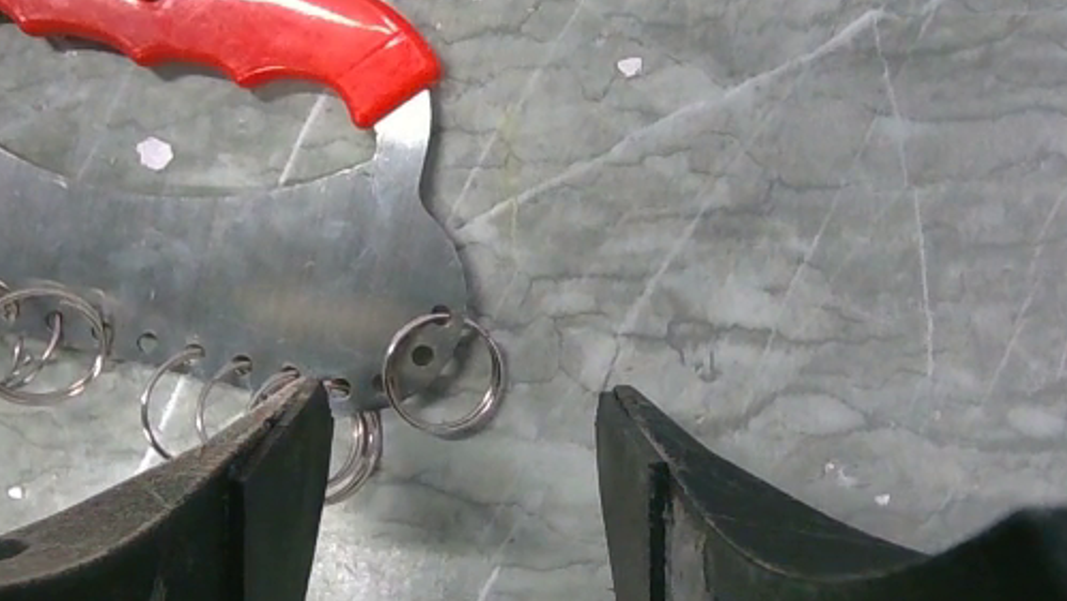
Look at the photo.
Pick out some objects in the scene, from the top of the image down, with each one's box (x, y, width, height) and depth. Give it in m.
1. metal ring: [381, 310, 126, 131]; 0.167 m
2. metal ring: [4, 310, 60, 79]; 0.178 m
3. metal ring: [325, 411, 58, 94]; 0.171 m

